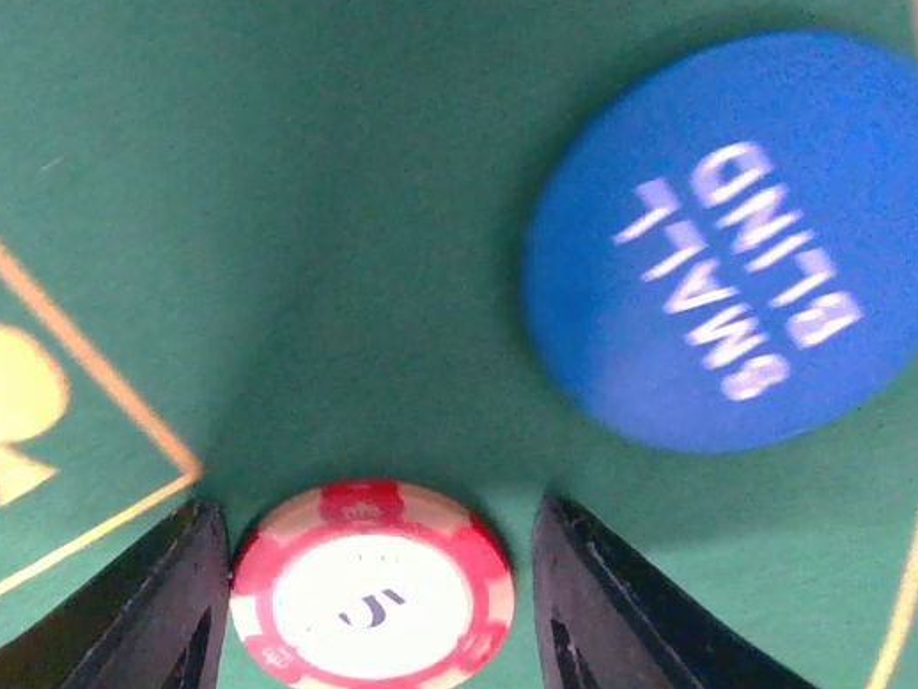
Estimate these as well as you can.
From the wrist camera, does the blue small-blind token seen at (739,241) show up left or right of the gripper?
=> right
